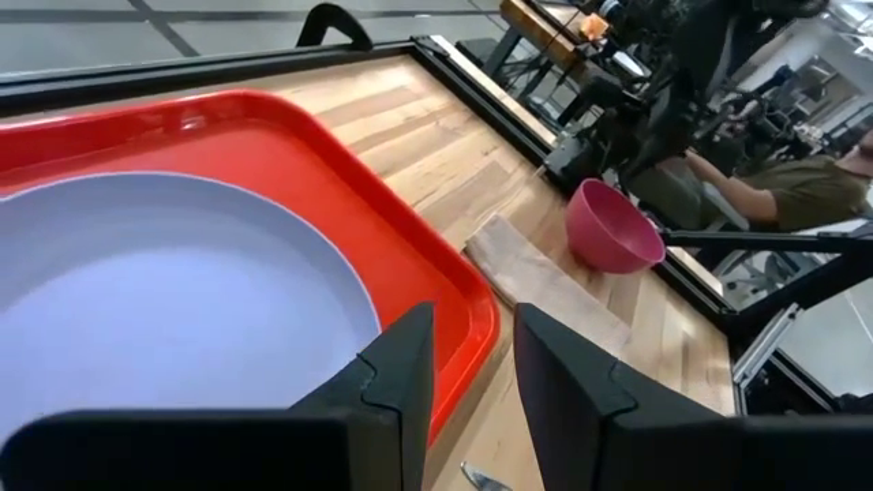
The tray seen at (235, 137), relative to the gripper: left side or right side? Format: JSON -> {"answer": "left"}
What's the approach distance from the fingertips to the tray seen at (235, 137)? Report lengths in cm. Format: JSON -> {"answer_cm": 34.7}
